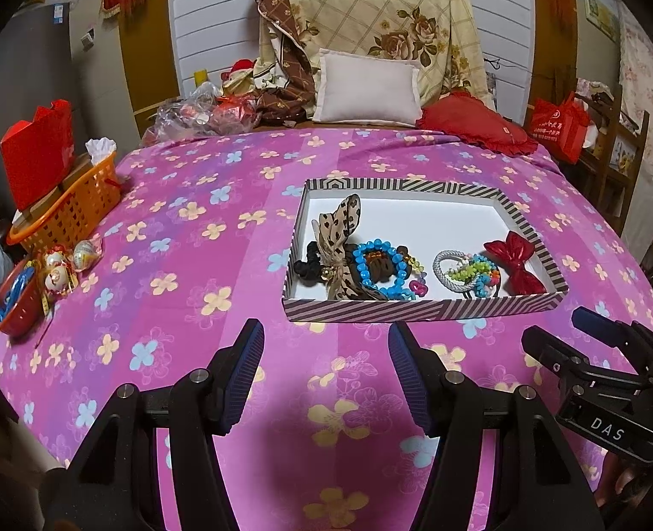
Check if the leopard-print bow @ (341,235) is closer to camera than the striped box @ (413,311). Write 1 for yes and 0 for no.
0
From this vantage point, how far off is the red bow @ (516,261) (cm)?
roughly 26.9 centimetres
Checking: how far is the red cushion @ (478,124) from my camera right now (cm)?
roughly 64.1 centimetres
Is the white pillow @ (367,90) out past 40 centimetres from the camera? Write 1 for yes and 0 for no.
1
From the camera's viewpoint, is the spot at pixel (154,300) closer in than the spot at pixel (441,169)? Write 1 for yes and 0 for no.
1
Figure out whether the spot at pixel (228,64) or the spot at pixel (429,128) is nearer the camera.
the spot at pixel (429,128)
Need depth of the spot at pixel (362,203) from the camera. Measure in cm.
roughly 39.1 centimetres
